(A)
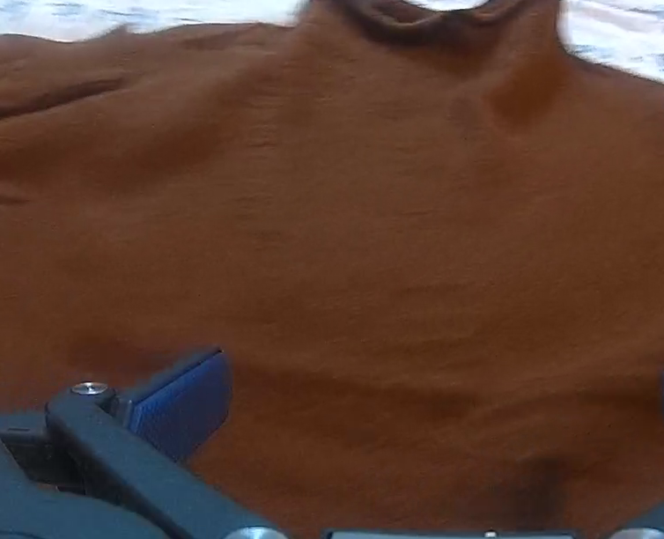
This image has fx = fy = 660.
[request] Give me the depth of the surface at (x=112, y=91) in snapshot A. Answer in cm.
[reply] 31.0 centimeters
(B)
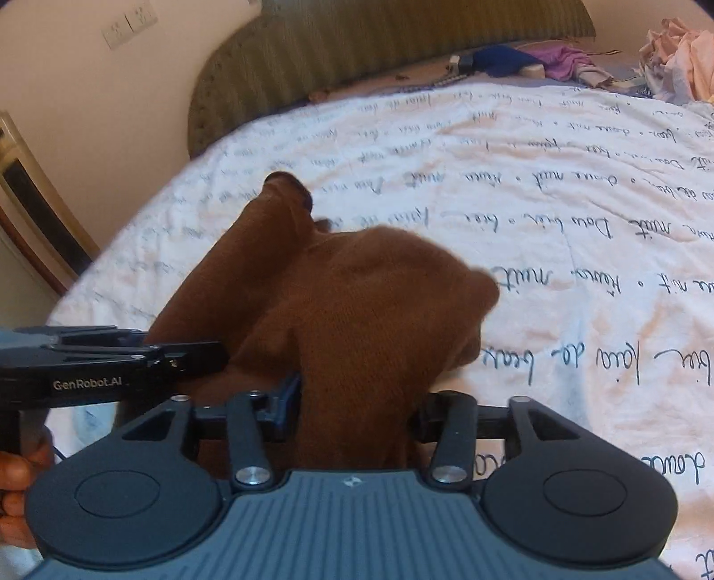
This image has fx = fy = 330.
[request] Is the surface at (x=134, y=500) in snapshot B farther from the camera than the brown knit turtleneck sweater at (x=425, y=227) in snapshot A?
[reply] no
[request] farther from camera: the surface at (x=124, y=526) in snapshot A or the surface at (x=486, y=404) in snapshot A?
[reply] the surface at (x=486, y=404) in snapshot A
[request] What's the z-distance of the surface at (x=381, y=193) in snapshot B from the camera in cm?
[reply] 33.0 centimeters
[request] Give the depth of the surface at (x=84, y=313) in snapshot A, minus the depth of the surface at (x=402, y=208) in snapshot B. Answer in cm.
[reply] -8.6 centimeters
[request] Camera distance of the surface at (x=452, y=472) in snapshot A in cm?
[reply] 18.8 centimeters
